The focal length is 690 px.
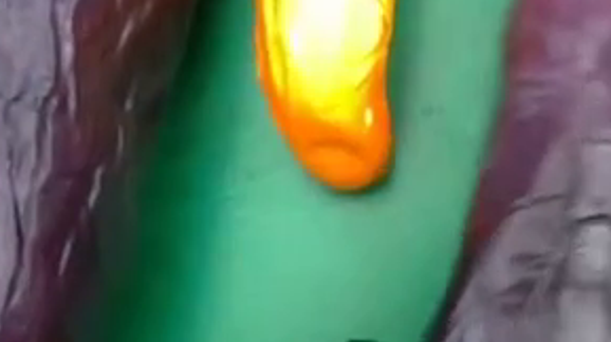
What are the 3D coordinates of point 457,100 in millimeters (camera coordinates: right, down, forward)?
(25, -12, 110)

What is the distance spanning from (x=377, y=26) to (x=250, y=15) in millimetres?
31

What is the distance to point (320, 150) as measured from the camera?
101mm

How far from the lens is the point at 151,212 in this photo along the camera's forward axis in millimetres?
117

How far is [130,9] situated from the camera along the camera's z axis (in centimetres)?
9.7

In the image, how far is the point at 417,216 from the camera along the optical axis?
0.11m

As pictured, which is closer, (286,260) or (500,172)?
(500,172)

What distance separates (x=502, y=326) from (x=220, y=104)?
2.42 inches

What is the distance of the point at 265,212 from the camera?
113mm

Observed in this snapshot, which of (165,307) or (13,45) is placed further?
(165,307)

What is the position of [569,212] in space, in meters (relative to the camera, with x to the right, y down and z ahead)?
(0.032, 0.005, 0.079)

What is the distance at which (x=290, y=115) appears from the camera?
9.9 cm

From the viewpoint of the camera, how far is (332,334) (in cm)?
10.6

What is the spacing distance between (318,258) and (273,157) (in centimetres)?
1.8

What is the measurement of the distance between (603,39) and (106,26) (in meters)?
0.06

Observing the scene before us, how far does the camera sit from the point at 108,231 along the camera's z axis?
97mm

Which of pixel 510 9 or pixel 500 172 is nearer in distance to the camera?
pixel 500 172

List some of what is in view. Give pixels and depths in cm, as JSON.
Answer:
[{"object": "orange carrot", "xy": [322, 11], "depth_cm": 9.6}, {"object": "slim purple eggplant", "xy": [552, 288], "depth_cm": 7.6}]
